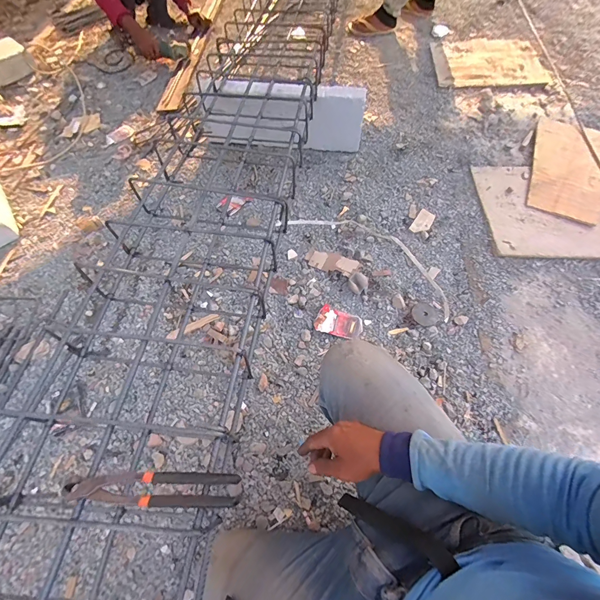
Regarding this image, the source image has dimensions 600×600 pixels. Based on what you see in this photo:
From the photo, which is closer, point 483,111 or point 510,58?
point 483,111

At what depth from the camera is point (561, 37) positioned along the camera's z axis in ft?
5.420

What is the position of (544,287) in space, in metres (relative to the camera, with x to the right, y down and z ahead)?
(0.697, -0.036, 0.928)

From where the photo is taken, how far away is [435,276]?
95.1 cm

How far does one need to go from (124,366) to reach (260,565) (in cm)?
58.7

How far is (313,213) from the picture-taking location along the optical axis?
108.2 centimetres

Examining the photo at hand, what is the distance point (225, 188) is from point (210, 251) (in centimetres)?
27.9

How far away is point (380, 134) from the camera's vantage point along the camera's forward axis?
1.273m

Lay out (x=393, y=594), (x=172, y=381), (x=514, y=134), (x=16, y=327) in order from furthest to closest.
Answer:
(x=514, y=134) → (x=16, y=327) → (x=172, y=381) → (x=393, y=594)

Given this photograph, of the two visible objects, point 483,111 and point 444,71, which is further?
point 444,71

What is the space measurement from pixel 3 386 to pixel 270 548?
0.794 m

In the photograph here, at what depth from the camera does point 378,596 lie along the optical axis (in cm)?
39.0

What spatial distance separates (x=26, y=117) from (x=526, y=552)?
6.875ft

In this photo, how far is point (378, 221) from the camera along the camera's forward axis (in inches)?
41.50

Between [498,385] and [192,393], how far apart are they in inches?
29.65

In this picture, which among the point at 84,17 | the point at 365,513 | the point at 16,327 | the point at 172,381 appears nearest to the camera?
the point at 365,513

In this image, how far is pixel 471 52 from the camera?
1524 mm

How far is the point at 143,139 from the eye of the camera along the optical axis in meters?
1.310

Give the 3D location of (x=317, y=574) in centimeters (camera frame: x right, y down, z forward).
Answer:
(2.3, 37.3, 44.2)

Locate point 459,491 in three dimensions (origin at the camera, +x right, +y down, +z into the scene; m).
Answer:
(0.193, 0.232, 0.394)

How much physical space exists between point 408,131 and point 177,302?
3.537 feet

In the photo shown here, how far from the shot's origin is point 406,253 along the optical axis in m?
0.994

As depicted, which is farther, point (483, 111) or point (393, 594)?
point (483, 111)
